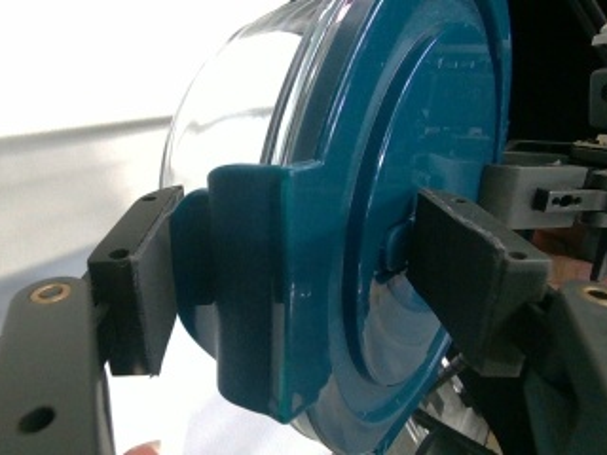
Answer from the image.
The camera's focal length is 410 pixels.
Question: From this vantage point, how far off is the spot at (380, 327)? [millimeters] No need to be exact. Format: JSON
Answer: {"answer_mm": 118}

Question: Taking depth into account, what's the distance between the spot at (393, 44) and the spot at (564, 260)? [millimeters] No need to be exact. Format: JSON
Answer: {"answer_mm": 178}

Question: Say how far the spot at (380, 327) is from the spot at (6, 196). [millimeters] No need to be exact. Format: JSON
Answer: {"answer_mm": 314}

Question: i need the depth for the spot at (564, 260)
[millimeters] No need to be exact. Format: JSON
Answer: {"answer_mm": 219}

Question: Range to the spot at (357, 262)? [millimeters] No need to be exact. Format: JSON
Answer: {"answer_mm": 92}

Question: Does the camera see the spot at (308, 383) at a greater distance than the spot at (6, 196)? Format: JSON
Answer: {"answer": false}

Question: From where this photo was taken, how far away is the spot at (393, 44)? [millimeters] No need to be exact. Format: JSON
Answer: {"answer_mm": 93}

Question: How far is the spot at (308, 383) from the spot at (175, 283)? [millimeters] No need to be exact. Format: JSON
Answer: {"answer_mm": 37}

